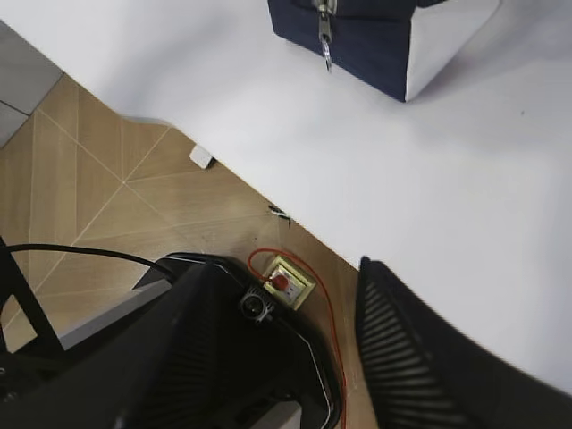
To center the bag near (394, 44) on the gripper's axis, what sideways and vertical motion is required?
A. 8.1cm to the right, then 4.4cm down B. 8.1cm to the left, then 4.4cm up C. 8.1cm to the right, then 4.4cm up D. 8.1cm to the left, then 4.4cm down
C
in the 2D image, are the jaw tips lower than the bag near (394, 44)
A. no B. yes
B
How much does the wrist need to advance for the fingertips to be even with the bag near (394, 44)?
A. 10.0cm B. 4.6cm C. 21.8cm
C
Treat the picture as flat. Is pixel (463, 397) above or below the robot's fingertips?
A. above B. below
B
